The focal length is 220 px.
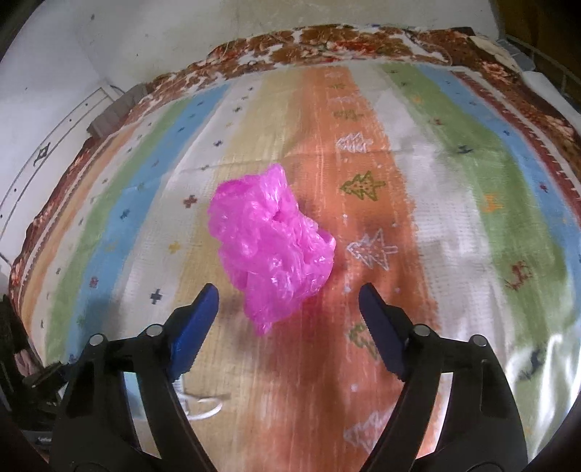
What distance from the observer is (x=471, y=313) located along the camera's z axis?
4.47 inches

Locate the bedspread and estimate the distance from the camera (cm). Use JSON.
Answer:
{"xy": [453, 182], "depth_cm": 18.2}

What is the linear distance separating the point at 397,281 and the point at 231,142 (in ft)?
0.921

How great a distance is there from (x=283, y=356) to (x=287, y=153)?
0.216m

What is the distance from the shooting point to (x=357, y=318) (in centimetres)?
13.7

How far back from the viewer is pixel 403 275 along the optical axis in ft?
0.484

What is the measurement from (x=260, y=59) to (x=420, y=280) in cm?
82.0

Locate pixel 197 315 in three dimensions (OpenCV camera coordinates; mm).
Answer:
(-39, 36, 85)

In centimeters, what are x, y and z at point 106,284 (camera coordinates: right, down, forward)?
(-22.8, 6.9, 20.4)

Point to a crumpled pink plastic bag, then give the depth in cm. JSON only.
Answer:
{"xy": [270, 241], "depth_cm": 10.2}

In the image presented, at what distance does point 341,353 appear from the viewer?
0.125 m

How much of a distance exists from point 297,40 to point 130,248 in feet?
2.814

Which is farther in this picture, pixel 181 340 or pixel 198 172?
pixel 198 172

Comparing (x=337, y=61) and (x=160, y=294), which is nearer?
(x=160, y=294)

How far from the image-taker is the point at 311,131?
27.4 cm

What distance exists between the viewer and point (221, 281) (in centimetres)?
17.6

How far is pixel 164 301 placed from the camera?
0.174 m

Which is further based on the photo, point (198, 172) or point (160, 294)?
point (198, 172)

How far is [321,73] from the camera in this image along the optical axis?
42.9 cm
